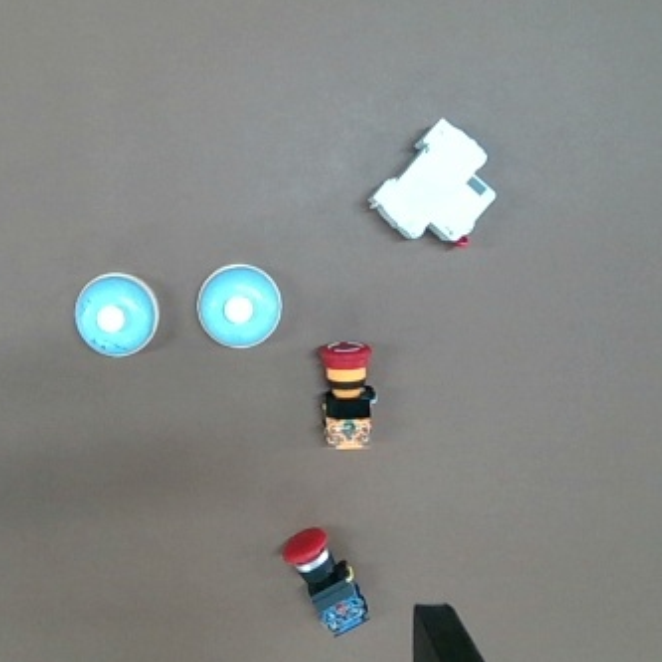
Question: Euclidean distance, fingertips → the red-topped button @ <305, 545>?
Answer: Around 446 mm.

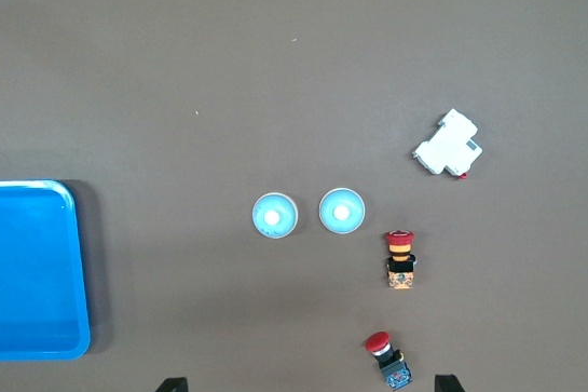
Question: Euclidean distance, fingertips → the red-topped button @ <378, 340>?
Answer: Around 445 mm.

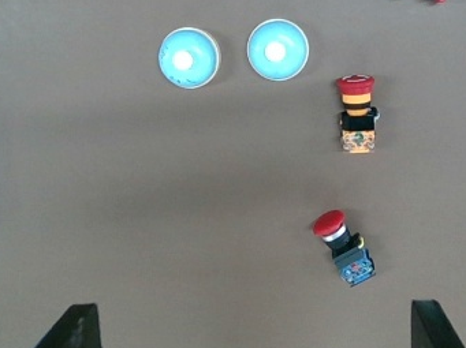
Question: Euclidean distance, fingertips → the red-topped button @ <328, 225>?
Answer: Around 404 mm.

